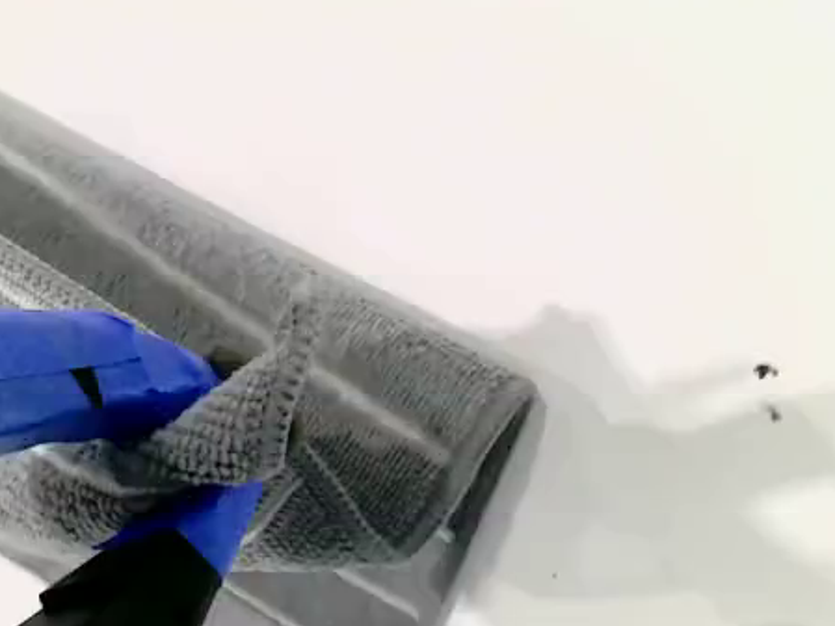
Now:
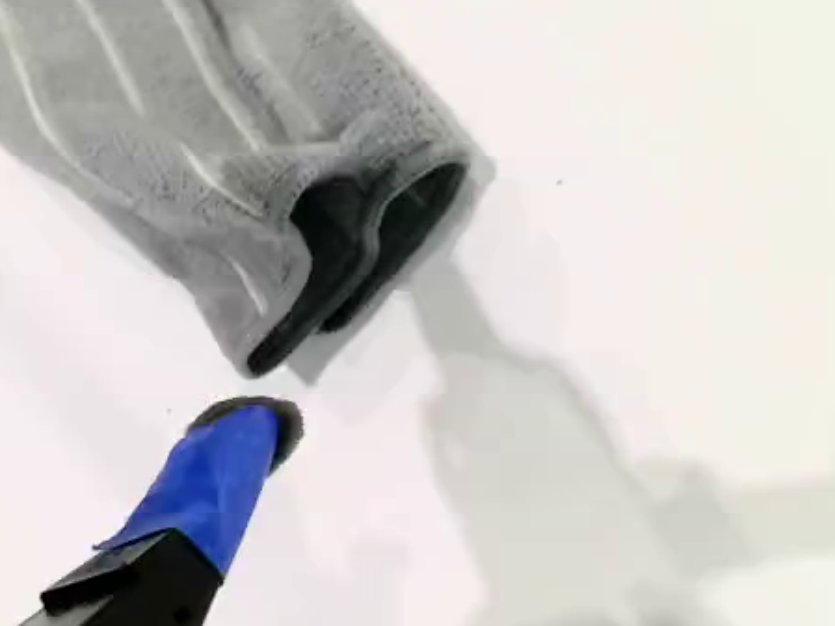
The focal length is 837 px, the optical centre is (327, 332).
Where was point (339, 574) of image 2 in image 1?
out of view
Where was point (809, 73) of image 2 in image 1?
[754, 402]
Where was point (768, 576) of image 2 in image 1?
out of view
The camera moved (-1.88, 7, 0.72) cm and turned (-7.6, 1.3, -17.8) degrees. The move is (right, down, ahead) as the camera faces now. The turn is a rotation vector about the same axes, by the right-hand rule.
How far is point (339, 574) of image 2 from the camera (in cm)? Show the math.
Same point in image 1: out of view, so can't triangulate
Estimated depth ≈ 24.8 cm
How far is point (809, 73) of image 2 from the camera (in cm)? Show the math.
Same point in image 1: (754, 402)
Lens distortion: small
Without the rotation = (754, 402) rotated by (7.6, -1.3, 17.8) degrees = (702, 414)
Parallax in y = 414 - 73 = 341 px
Pixels from centre = 414 - 332 = 82 px
Depth = (focal length × move down - pixels from centre × move ahead) / parallax = (837 × 7 - 82 × 0.72) / 341 = (5859 - 59.04) / 341 = 5799.96 / 341 = 17.0 cm
